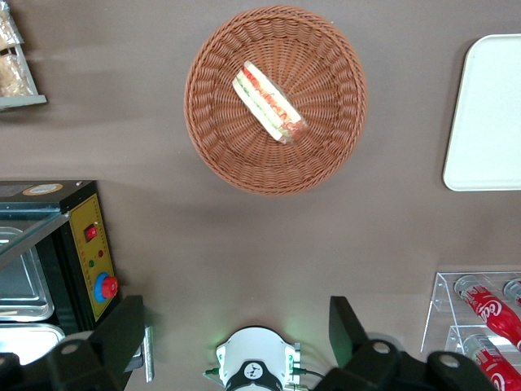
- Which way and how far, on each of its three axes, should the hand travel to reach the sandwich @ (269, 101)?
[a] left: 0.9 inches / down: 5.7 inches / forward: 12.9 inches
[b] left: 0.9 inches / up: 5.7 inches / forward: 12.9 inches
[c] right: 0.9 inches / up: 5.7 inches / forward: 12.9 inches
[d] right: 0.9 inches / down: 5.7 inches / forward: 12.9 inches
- [c] right: 0.9 inches / up: 5.7 inches / forward: 12.9 inches
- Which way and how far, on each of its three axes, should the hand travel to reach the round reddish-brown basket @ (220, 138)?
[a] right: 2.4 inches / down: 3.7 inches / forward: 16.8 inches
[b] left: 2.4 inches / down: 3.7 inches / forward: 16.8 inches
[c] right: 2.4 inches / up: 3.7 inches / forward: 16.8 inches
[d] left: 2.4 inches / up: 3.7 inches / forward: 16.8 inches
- [d] left: 2.4 inches / up: 3.7 inches / forward: 16.8 inches
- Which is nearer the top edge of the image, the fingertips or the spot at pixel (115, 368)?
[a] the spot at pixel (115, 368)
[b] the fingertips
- [b] the fingertips
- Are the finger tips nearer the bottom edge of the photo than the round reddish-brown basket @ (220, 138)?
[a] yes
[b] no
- [a] yes
